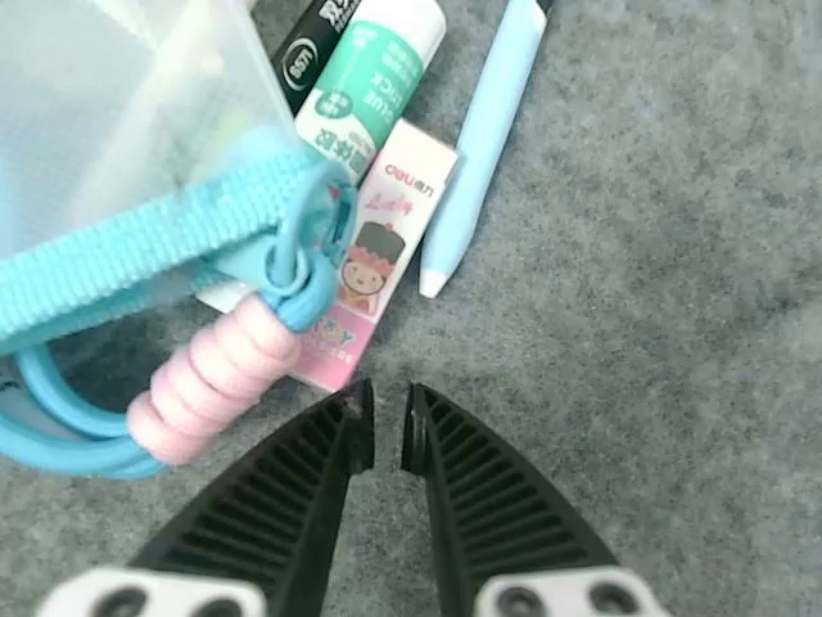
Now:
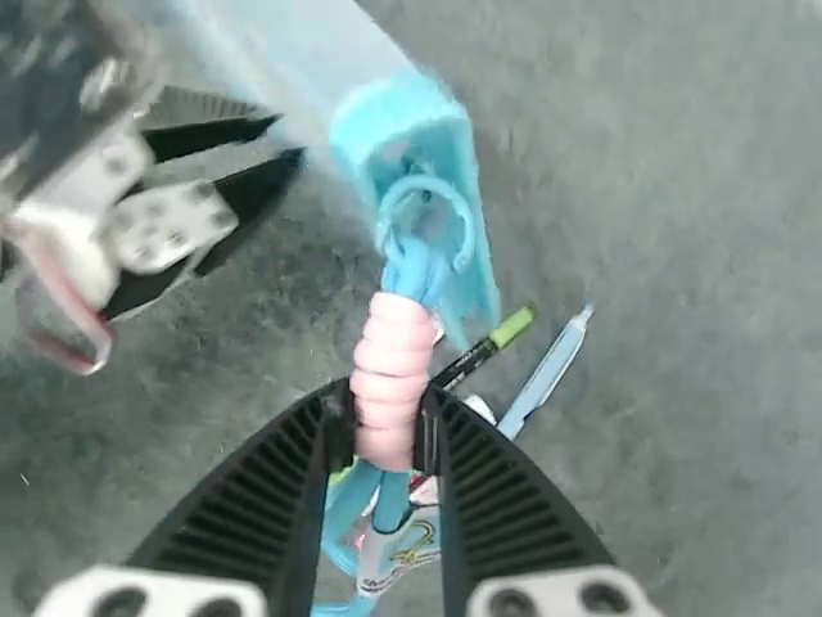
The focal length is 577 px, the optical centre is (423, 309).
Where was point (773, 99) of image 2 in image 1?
out of view
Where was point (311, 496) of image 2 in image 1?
on the gripper
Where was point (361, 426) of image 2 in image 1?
moved
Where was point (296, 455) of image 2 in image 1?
on the gripper
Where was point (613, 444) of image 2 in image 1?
[735, 39]
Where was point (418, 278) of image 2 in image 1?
moved
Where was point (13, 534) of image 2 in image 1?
out of view
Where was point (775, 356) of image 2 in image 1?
out of view
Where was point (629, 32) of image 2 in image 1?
out of view
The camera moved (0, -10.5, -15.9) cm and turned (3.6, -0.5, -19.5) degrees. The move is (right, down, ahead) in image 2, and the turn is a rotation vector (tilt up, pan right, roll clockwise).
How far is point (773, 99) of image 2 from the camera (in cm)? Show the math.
In image 1: out of view, so can't triangulate
Estimated depth: about 35.0 cm
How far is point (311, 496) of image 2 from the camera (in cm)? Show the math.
In image 1: it moves with the camera, so can't triangulate
Estimated depth: about 9.7 cm
